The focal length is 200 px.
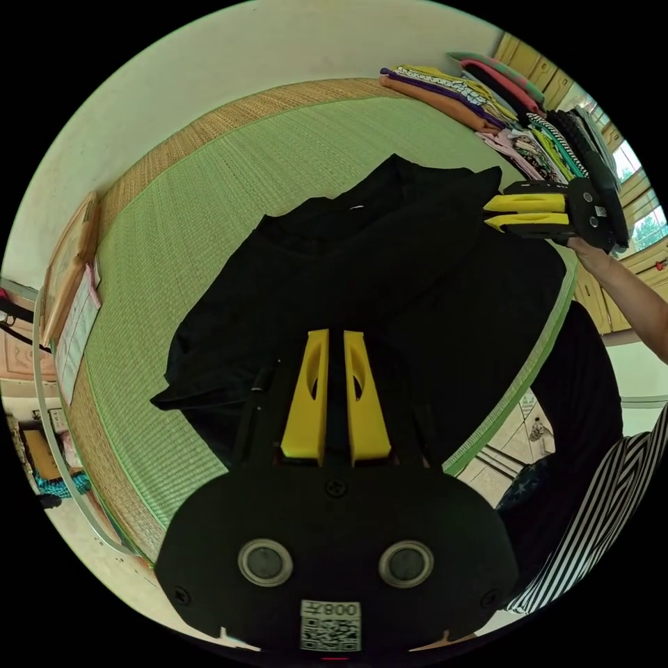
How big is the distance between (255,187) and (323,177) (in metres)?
0.180

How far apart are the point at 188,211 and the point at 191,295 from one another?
26.7 centimetres

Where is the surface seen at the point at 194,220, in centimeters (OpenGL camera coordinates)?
(-36.6, 30.5, -37.1)

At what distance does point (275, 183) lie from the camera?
396 millimetres

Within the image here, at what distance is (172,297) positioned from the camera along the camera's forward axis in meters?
0.349

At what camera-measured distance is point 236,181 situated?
0.390 metres

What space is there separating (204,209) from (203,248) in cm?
13.2

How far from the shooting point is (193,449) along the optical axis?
306 millimetres

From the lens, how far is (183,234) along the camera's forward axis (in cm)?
36.5

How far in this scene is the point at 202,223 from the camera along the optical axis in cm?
37.2

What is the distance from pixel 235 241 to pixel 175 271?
0.552 feet

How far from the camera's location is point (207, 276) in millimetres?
360

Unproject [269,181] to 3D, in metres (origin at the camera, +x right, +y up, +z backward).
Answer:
(-0.173, 0.409, -0.396)

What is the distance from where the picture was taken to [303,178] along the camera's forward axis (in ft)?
1.326

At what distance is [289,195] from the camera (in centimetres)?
39.5

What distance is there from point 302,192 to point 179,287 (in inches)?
14.55

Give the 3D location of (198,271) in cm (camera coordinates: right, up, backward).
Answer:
(-30.8, 15.2, -36.0)
